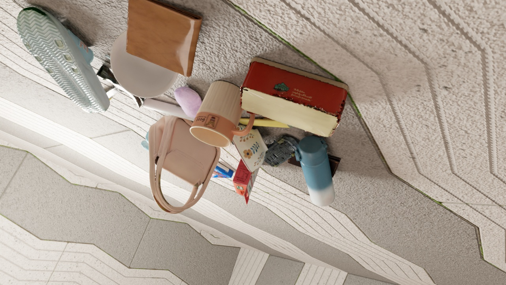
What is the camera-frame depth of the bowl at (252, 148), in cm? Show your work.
Edges: (234, 135), (253, 171)
Actual size across the view: about 9.4 cm
Size in pixels = sqrt((253 - 234)^2 + (171 - 135)^2) = 41 px
Focal length: about 360 px
Distance = focal length * actual size / size in pixels = 360 * 9.4 / 41 = 82.5 cm
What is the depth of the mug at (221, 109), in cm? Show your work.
Edges: (238, 86), (210, 145)
Actual size across the view: about 12.6 cm
Size in pixels = sqrt((238 - 210)^2 + (145 - 86)^2) = 65 px
Distance = focal length * actual size / size in pixels = 360 * 12.6 / 65 = 69.8 cm
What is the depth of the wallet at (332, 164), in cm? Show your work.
Edges: (289, 158), (335, 172)
Actual size across the view: about 11.9 cm
Size in pixels = sqrt((335 - 289)^2 + (172 - 158)^2) = 48 px
Distance = focal length * actual size / size in pixels = 360 * 11.9 / 48 = 89.2 cm
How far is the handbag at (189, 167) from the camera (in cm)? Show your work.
Edges: (176, 116), (176, 213)
Actual size across the view: about 24.6 cm
Size in pixels = 213 - 116 = 97 px
Distance = focal length * actual size / size in pixels = 360 * 24.6 / 97 = 91.3 cm
